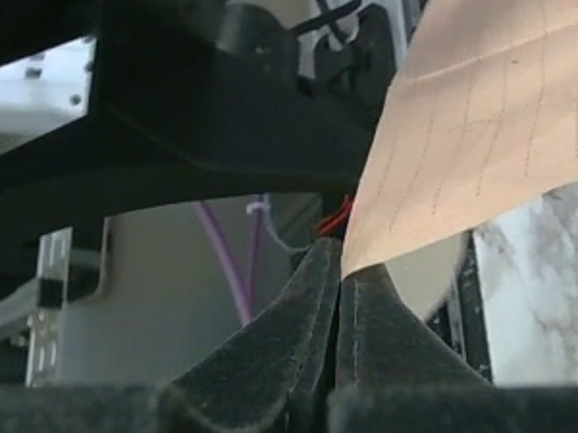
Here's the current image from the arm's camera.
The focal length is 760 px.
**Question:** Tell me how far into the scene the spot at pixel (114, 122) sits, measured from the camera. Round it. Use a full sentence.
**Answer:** The spot at pixel (114, 122) appears at a camera distance of 0.20 meters.

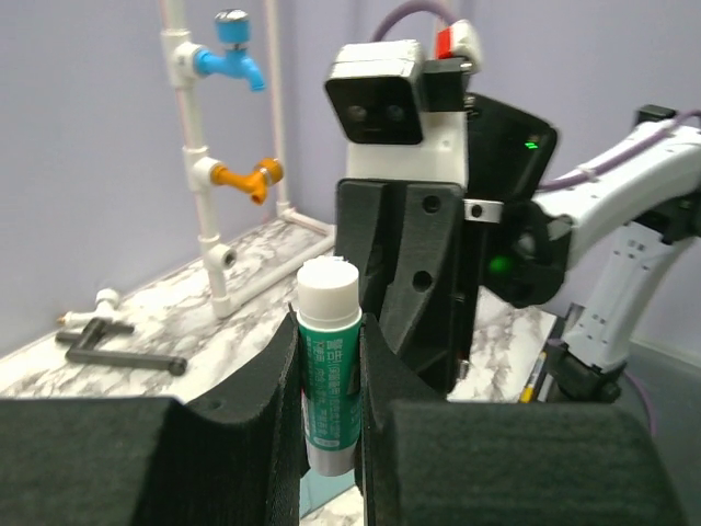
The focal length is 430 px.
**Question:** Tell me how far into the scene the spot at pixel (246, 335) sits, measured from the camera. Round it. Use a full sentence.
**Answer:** The spot at pixel (246, 335) appears at a camera distance of 0.77 meters.

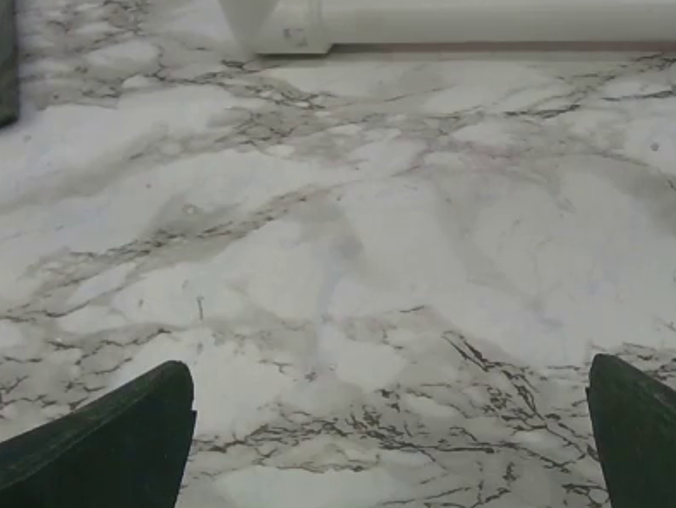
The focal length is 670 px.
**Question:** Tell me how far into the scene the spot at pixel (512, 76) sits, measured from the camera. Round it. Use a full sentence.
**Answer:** The spot at pixel (512, 76) appears at a camera distance of 0.29 meters.

